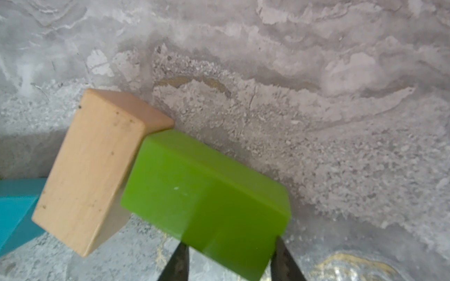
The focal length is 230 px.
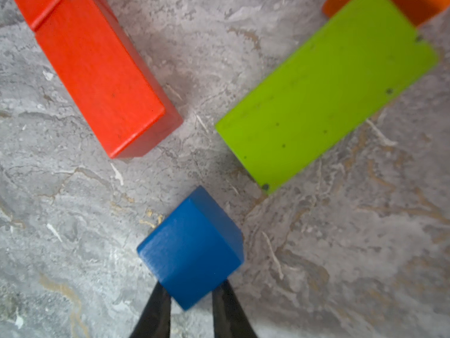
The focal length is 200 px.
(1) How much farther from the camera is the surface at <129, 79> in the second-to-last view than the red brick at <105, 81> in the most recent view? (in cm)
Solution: 4.7 centimeters
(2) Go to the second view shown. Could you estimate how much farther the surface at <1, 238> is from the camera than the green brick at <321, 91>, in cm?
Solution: 3.5 centimeters
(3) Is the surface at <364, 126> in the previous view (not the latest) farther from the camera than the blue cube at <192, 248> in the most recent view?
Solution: yes
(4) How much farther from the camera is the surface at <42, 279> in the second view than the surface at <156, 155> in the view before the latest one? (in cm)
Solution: 2.1 centimeters
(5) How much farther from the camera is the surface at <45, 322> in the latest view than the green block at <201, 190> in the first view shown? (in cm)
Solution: 2.4 centimeters
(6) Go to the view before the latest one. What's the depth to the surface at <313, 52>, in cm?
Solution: 10.2 centimeters
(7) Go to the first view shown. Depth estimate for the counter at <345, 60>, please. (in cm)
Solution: 10.0 centimeters
